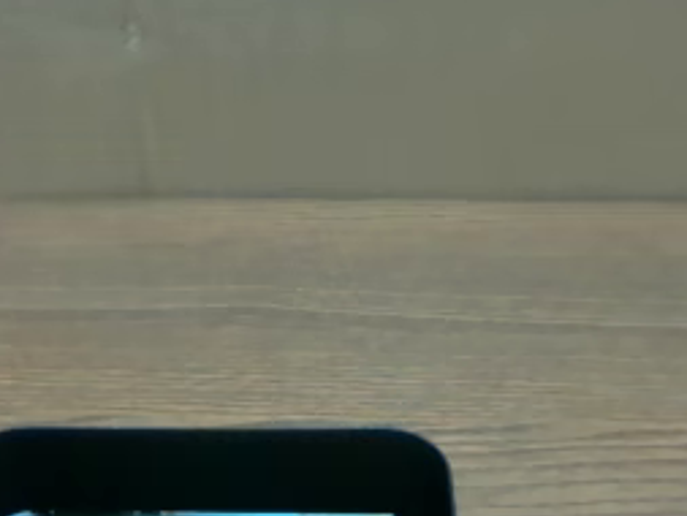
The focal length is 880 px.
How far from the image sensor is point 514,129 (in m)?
0.61

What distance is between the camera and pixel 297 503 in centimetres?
34.6

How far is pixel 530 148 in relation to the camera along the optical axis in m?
0.61

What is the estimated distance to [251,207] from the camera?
24.74 inches

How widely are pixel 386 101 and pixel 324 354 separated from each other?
0.704ft

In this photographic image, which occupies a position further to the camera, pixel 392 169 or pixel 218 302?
pixel 392 169

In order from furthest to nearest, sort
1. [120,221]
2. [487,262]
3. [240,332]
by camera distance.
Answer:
[120,221] → [487,262] → [240,332]

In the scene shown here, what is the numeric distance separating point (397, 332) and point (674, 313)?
0.15 m

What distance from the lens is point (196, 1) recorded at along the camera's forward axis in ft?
1.88

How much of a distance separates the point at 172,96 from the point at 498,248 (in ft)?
0.80

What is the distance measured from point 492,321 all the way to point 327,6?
0.773 ft

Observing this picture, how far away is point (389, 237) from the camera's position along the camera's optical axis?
57.9cm

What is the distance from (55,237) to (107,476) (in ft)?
0.93

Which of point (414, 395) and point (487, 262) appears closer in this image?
point (414, 395)

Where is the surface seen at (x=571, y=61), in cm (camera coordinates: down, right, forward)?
(-13.1, 15.2, 58.0)

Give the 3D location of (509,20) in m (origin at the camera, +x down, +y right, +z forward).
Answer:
(-0.155, 0.108, 0.569)

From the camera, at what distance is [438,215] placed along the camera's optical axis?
608 millimetres

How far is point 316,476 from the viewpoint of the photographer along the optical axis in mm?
341

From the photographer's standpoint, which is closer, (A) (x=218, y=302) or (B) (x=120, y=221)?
(A) (x=218, y=302)

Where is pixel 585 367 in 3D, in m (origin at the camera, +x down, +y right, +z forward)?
(0.055, 0.122, 0.443)

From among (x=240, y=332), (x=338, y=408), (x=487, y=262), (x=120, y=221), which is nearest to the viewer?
(x=338, y=408)

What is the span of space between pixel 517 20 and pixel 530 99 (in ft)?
0.18

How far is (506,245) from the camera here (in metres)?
0.56
